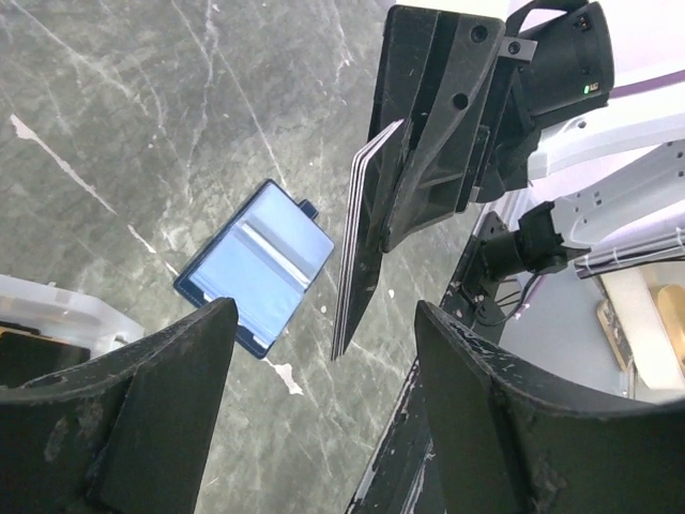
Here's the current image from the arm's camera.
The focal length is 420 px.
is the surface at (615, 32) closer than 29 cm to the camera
No.

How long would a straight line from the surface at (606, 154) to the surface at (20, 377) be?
It's about 45.5 cm.

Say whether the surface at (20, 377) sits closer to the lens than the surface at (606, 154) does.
Yes.

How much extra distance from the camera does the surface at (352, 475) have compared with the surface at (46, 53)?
Estimated 6.4 cm.

